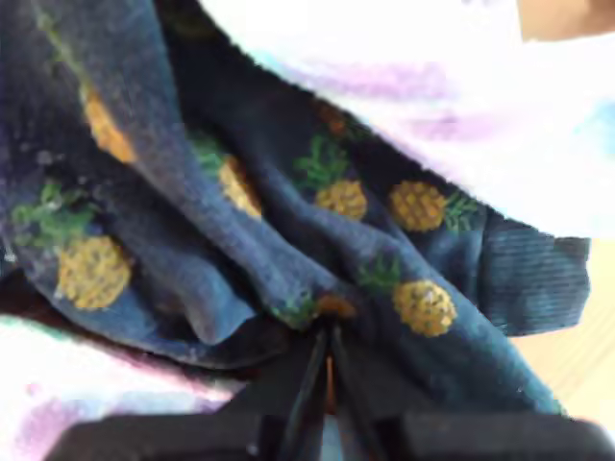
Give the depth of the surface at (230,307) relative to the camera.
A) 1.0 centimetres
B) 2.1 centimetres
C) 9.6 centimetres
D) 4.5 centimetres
C) 9.6 centimetres

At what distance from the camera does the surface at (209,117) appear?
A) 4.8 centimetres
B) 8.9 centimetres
B) 8.9 centimetres

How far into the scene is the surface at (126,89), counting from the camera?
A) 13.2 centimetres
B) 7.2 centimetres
B) 7.2 centimetres

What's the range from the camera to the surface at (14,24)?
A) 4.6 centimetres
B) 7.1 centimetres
B) 7.1 centimetres

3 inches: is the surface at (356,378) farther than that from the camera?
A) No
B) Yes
B) Yes

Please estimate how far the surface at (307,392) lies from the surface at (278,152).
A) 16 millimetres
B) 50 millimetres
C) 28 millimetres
B) 50 millimetres

